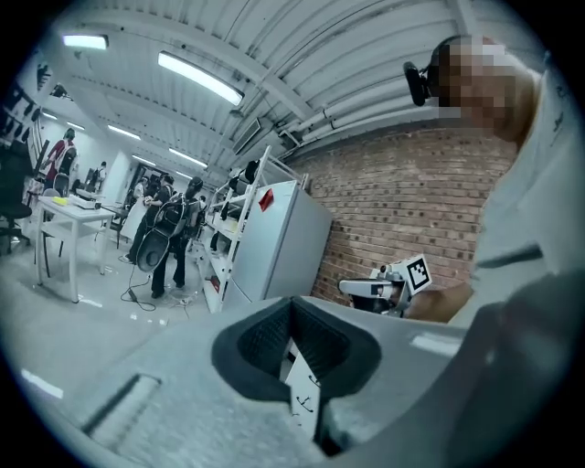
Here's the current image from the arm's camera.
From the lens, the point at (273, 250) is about 823 mm away.
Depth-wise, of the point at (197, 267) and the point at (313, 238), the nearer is the point at (313, 238).
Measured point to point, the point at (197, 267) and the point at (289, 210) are 2892 mm apart.
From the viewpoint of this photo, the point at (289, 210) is 853 mm away.
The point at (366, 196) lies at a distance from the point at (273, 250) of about 919 mm.
